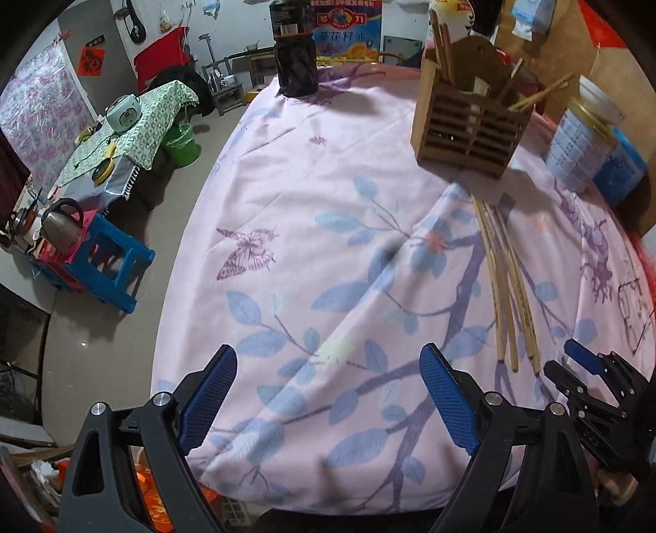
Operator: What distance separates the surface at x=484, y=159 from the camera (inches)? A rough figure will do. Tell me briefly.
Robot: Depth: 11 inches.
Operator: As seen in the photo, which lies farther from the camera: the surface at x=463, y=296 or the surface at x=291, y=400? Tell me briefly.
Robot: That would be the surface at x=463, y=296.
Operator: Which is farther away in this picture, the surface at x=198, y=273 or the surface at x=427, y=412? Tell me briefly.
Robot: The surface at x=198, y=273 is deeper.
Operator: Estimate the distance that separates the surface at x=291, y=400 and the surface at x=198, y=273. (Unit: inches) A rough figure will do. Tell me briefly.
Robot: They're about 6 inches apart.
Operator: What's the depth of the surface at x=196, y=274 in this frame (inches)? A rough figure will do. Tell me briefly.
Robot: Depth: 9 inches.
